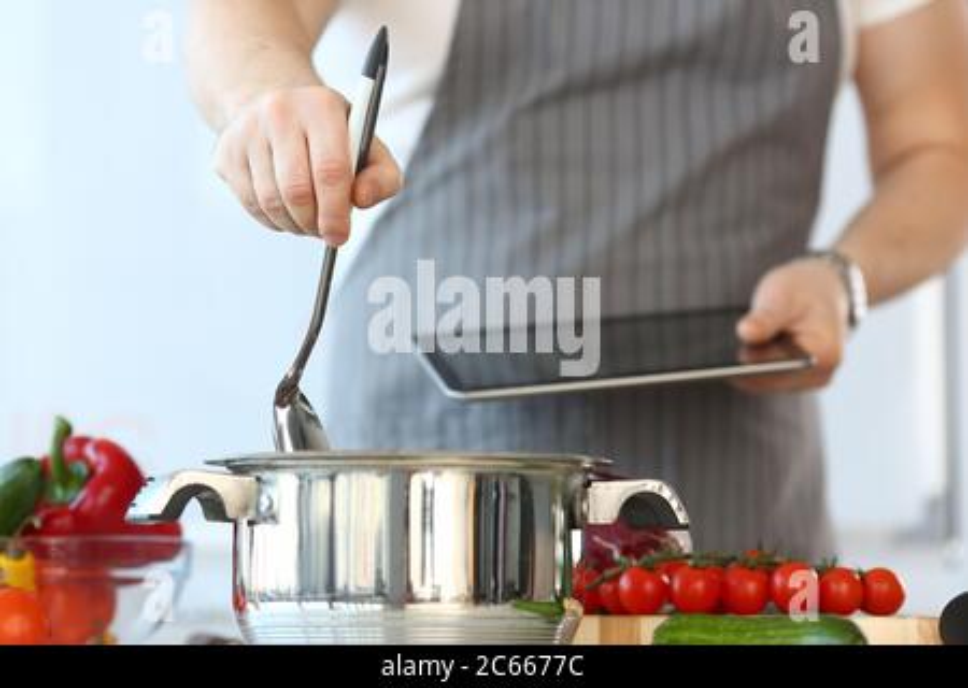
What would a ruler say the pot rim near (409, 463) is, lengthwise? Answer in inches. 8 in
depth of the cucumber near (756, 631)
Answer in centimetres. 177 cm
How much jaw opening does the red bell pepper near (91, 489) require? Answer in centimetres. 8 cm
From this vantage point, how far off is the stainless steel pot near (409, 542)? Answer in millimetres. 1571 mm
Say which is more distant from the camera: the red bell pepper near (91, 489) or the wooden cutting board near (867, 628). the red bell pepper
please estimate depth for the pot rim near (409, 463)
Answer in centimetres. 157 cm
